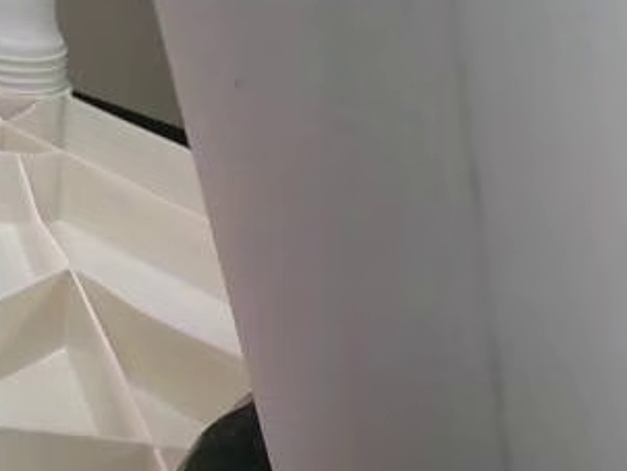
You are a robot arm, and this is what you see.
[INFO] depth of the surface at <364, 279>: 5.3 centimeters
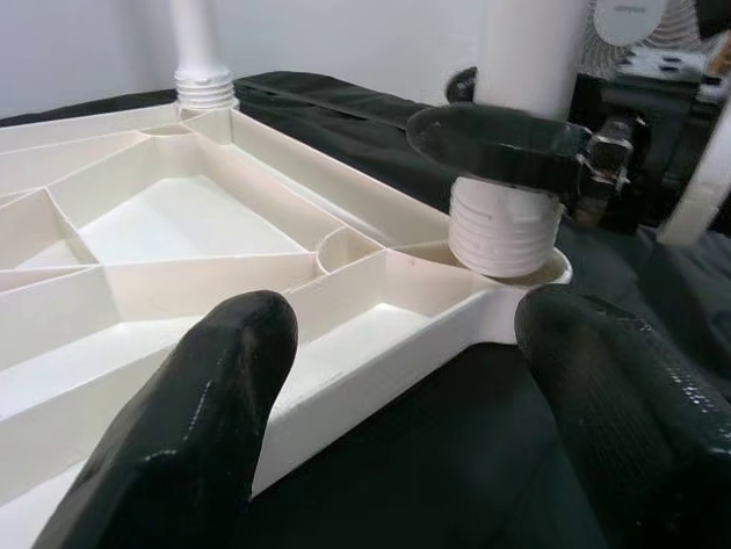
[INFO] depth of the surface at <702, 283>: 27.5 centimeters
